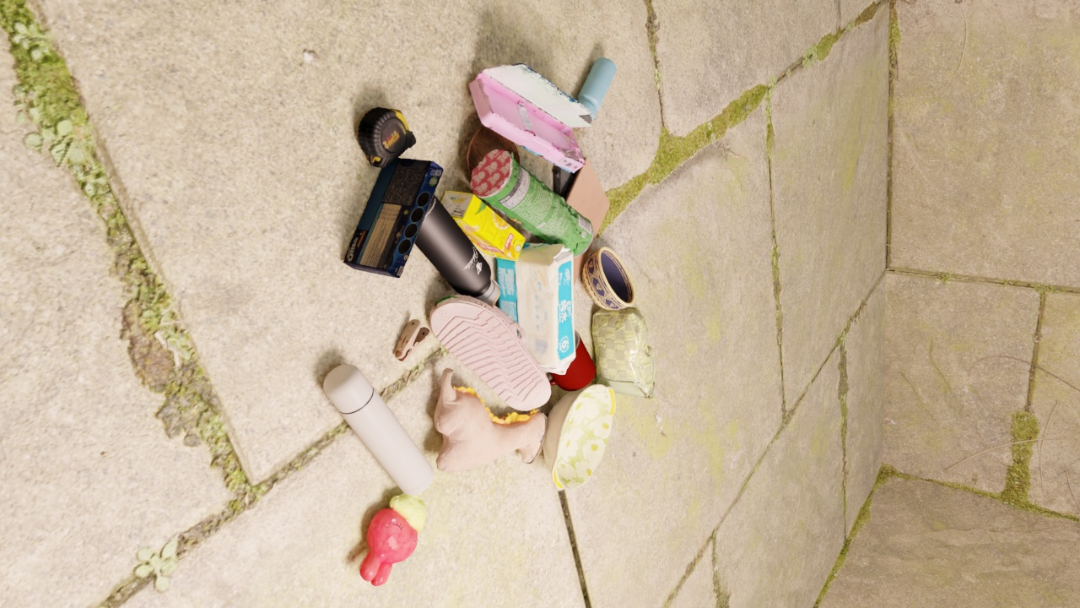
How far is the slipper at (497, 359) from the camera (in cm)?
113.3
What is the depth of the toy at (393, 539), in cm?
106.3
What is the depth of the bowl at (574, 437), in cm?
135.4
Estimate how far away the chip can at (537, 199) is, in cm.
112.8
